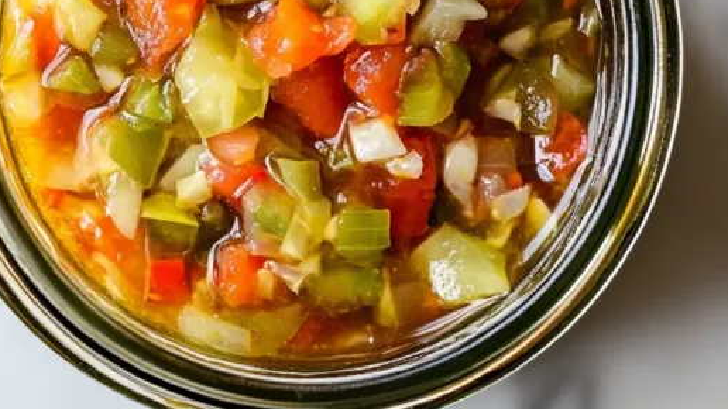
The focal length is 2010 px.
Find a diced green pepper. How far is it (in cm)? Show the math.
Location: (219, 78)
Edges: (206, 9), (229, 130)
Size in pixels = sqrt((229 - 206)^2 + (130 - 9)^2) = 123 px
Physical size: about 1.4 cm
Distance = focal length * physical size / size in pixels = 2010 * 1.4 / 123 = 22.9 cm
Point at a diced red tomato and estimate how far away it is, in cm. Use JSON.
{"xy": [162, 4], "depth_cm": 23.6}
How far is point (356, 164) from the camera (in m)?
0.237
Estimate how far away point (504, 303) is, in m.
0.244
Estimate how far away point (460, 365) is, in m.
0.241
